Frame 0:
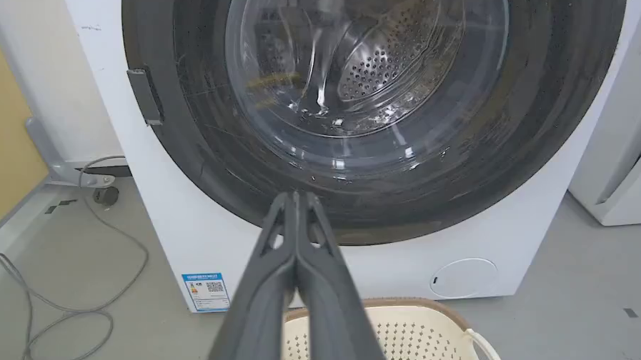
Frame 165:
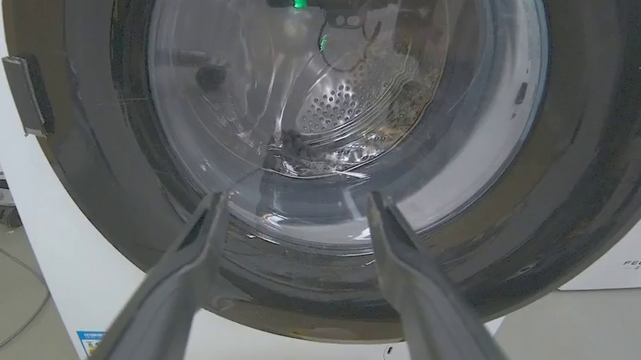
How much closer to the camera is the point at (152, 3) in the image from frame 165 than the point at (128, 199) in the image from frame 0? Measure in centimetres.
72.8 cm
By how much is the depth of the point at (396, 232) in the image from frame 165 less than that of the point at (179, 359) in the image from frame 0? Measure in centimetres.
50.9 cm
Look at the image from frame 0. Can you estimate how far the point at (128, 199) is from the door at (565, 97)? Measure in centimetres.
103.8 cm
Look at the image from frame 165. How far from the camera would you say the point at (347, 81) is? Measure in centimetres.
35.4 cm
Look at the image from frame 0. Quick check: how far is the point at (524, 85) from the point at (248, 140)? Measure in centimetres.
31.8 cm
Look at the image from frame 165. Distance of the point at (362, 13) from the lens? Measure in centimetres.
31.6 cm
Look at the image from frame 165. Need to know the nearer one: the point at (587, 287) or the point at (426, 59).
the point at (426, 59)
